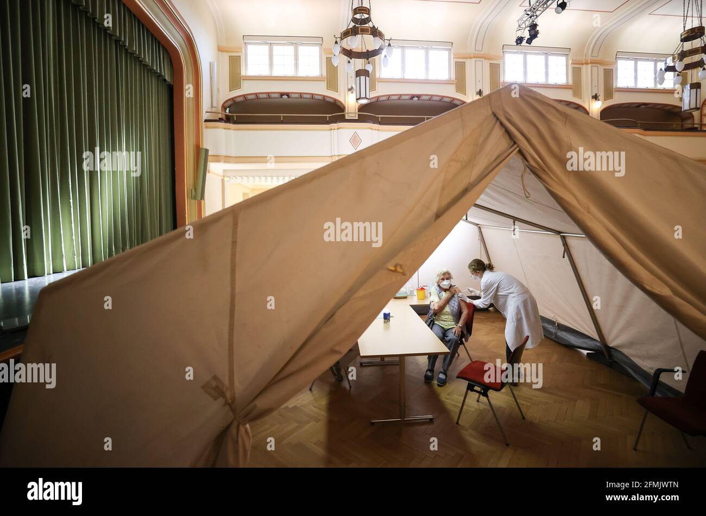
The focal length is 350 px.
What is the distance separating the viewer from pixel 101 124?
13.8ft

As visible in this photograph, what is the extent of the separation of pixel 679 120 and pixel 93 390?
1564 cm

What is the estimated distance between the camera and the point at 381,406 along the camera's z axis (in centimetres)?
348

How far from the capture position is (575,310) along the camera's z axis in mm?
4719

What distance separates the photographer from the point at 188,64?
6.10m

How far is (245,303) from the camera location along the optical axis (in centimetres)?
142

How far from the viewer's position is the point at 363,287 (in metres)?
1.47

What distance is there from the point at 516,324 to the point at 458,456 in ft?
5.80

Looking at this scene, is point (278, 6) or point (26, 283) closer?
point (26, 283)

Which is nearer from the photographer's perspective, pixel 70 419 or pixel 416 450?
pixel 70 419

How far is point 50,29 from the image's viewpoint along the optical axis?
3.35 metres

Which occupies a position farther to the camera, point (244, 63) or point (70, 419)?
point (244, 63)

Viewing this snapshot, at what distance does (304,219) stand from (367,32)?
196 inches

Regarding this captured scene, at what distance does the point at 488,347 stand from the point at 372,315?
4256mm

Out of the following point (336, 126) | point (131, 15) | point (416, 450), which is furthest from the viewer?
point (336, 126)

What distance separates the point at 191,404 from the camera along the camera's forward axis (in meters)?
1.38

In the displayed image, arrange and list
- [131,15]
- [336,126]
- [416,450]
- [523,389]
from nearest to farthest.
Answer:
[416,450], [523,389], [131,15], [336,126]

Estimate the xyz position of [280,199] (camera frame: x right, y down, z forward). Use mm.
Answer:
(-308, -250, 1465)

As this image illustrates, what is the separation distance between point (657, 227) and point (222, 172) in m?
8.19

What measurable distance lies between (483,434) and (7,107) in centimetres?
497

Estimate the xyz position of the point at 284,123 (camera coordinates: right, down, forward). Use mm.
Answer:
(-1526, -2997, 7668)

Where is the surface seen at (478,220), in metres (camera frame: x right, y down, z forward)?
(2.02, -0.61, 5.58)

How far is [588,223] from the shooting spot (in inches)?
61.9
